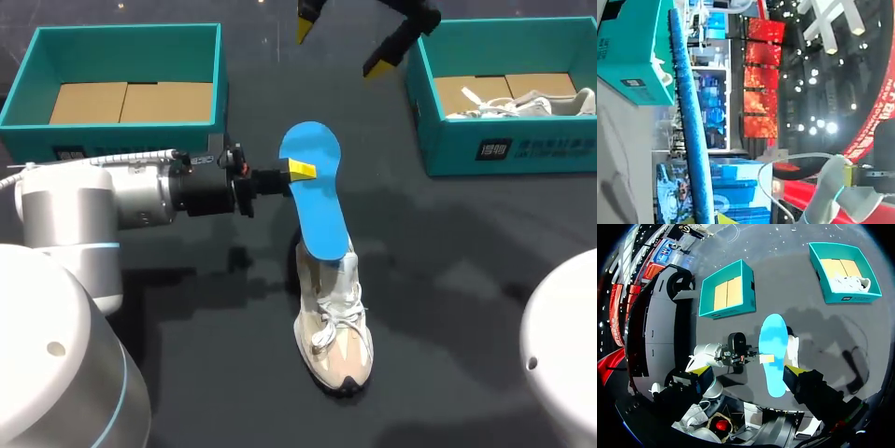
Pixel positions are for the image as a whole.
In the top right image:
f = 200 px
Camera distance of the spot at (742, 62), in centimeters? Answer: 741.7 cm.
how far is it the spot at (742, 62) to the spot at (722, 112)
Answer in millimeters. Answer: 2080 mm.
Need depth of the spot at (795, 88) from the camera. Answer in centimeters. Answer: 759.0 cm.
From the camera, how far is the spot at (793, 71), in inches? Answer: 300.0 in.
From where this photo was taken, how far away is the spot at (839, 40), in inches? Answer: 218.6 in.
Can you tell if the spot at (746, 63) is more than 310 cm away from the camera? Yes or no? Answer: Yes.
